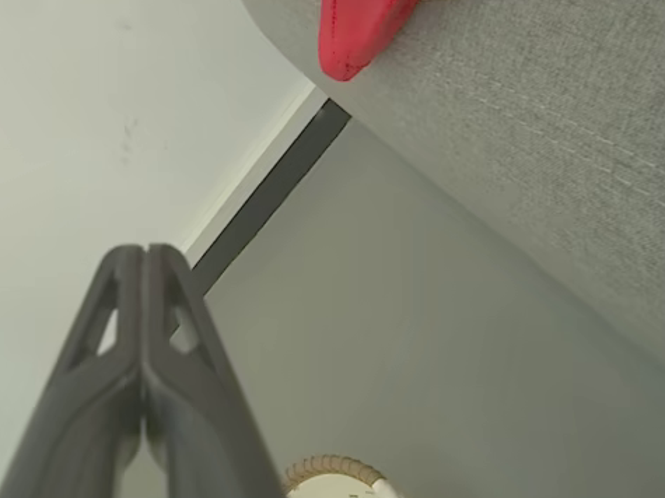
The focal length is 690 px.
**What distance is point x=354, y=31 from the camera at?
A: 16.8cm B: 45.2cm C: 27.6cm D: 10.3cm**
C

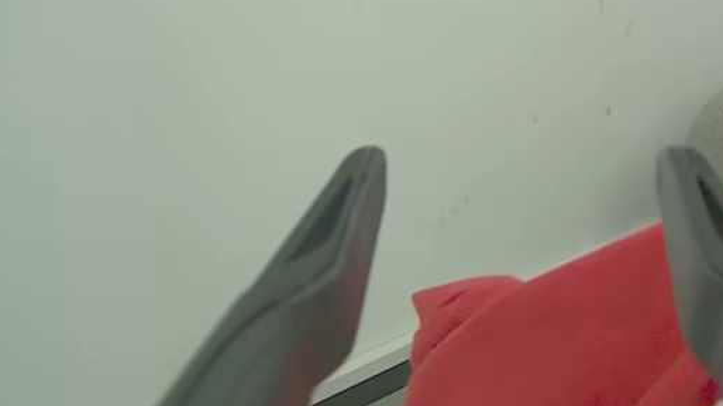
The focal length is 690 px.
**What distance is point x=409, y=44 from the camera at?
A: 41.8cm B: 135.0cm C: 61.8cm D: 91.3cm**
C

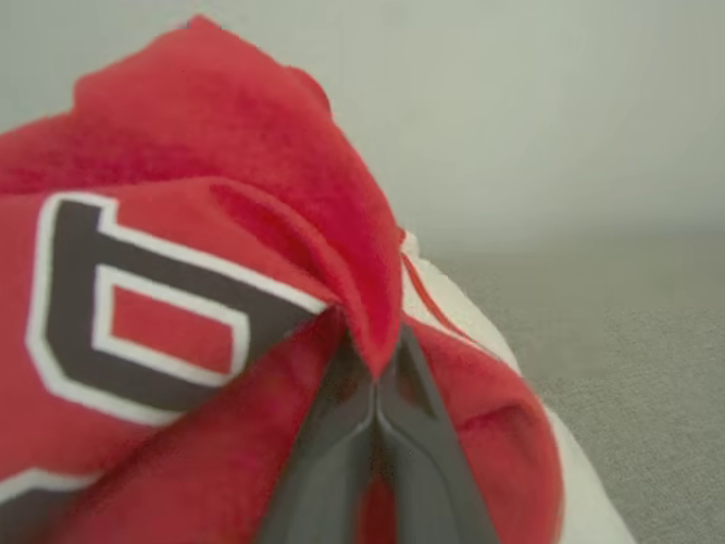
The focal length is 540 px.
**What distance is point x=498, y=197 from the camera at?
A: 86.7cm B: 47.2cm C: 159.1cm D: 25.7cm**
B

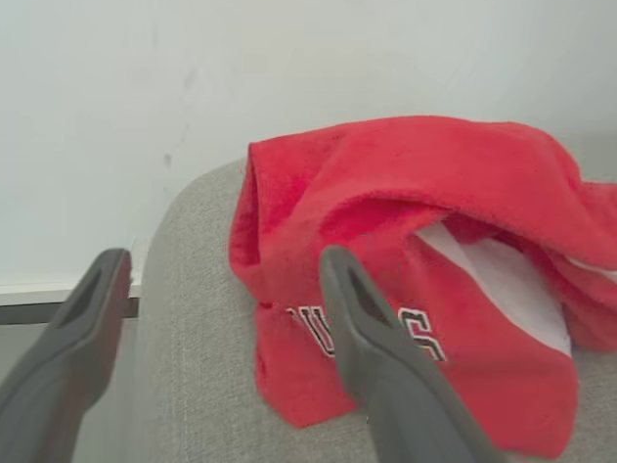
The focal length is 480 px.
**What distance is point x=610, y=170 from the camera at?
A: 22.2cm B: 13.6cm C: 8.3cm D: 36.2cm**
D

